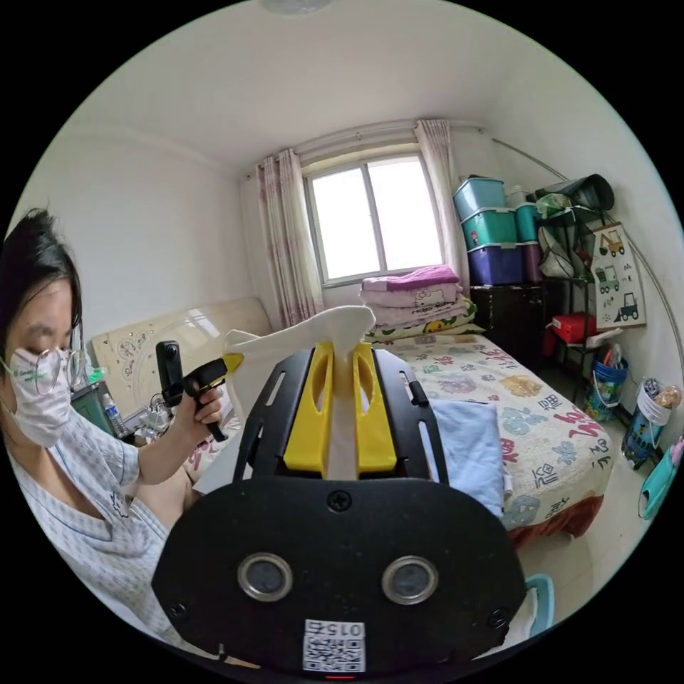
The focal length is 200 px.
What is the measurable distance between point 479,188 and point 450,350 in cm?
179.7

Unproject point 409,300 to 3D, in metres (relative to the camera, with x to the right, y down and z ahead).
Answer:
(0.665, -0.440, 1.808)

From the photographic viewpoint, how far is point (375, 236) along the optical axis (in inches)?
104.70

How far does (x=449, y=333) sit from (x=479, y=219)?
4.454 ft

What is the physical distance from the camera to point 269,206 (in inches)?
97.78

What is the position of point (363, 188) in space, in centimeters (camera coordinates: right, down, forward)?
(37.1, -237.5, 246.9)

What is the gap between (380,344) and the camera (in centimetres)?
189.5

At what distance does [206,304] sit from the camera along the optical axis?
7.031ft

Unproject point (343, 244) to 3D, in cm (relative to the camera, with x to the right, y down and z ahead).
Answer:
(7.3, -155.4, 282.0)

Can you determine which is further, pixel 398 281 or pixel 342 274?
pixel 342 274

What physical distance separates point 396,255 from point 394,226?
446 mm

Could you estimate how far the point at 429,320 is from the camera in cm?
181.4

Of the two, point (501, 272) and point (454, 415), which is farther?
point (501, 272)

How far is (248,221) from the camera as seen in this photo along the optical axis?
273.2 cm

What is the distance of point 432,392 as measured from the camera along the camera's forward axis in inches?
40.83

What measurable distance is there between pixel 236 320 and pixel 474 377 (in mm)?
2720

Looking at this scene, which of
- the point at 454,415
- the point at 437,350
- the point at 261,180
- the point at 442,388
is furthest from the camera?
the point at 261,180

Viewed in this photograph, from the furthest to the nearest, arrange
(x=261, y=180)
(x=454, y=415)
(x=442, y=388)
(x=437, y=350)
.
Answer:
(x=261, y=180) > (x=437, y=350) > (x=442, y=388) > (x=454, y=415)

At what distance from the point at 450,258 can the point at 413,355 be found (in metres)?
1.611

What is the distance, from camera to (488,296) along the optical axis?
177.3 centimetres

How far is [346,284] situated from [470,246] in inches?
68.29

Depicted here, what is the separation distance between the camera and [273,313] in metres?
3.069
